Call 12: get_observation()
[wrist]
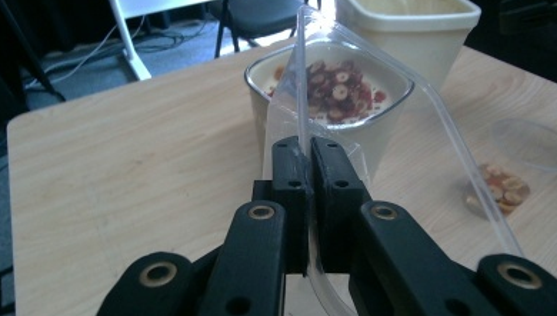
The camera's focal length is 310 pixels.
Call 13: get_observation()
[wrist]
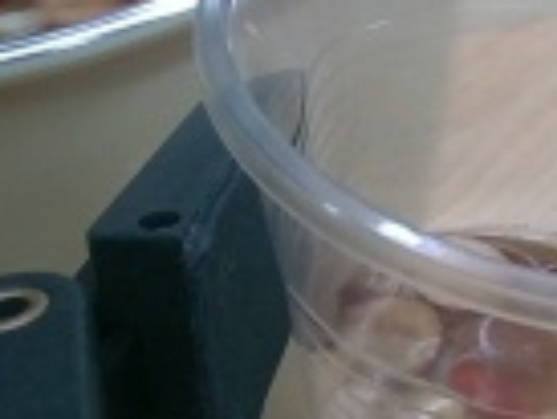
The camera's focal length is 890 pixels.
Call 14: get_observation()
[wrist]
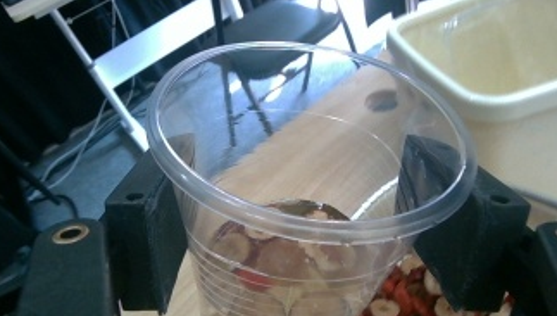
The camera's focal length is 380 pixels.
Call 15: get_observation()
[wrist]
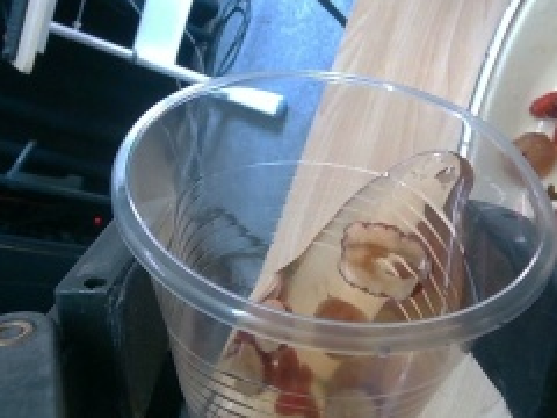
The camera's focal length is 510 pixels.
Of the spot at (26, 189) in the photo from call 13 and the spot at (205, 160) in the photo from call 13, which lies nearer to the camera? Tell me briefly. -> The spot at (205, 160) in the photo from call 13 is the nearer one.
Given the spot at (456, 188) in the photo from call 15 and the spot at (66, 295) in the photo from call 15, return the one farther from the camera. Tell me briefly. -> The more distant is the spot at (456, 188) in the photo from call 15.
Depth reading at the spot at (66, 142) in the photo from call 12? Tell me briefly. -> 16.7 inches or so.
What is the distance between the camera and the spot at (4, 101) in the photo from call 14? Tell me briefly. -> Approximately 66.3 inches.
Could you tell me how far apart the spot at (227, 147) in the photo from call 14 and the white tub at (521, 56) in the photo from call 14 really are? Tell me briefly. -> Estimated: 14.6 inches.
